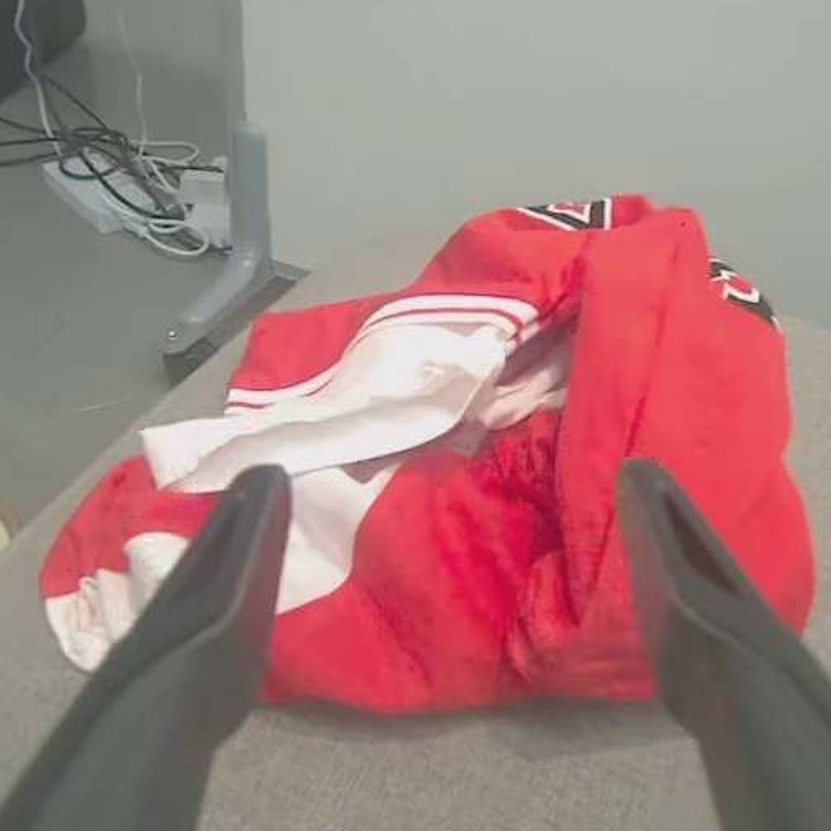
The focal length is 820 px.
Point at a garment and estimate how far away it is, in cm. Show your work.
Pixel: (452, 401)
Opposite edges: (76, 510), (788, 429)
Span in pixels = √((788 − 76)² + (510 − 429)²) = 717 px
Physical span ≈ 23.3 cm
Depth = focal length × physical span / span in pixels = 820 × 23.3 / 717 = 26.6 cm
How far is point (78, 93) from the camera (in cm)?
155.1
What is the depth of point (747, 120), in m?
0.715
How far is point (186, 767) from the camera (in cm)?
7.3
